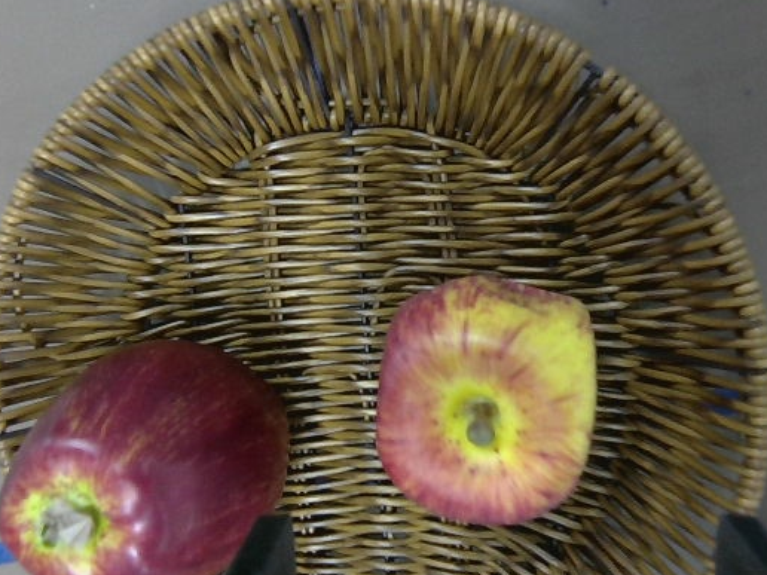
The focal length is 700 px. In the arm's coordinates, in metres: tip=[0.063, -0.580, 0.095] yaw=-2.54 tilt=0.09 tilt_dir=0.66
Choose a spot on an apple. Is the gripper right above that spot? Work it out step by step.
Apple: at (486, 390)
Where the gripper would land: (495, 441)
Offset right in the image ≈ -0.003 m
Offset up in the image ≈ 0.014 m
Image right, in the arm's axes = (cos(yaw), sin(yaw)) = (cos(-2.54), sin(-2.54)) = (-0.824, -0.566)
Image up, in the arm's axes = (-sin(yaw), cos(yaw)) = (0.566, -0.824)
Move = offset right · image right + offset up · image up = -0.003 · (-0.824, -0.566) + 0.014 · (0.566, -0.824) = (0.010, -0.010) m
New position = tip + move = (0.063, -0.580) + (0.010, -0.010) = (0.073, -0.590) m
Distance to move = √(0.010² + (-0.010)²) = 0.014 m
Lined up (within 0.02 m)? 0.014 < 0.02, so yes
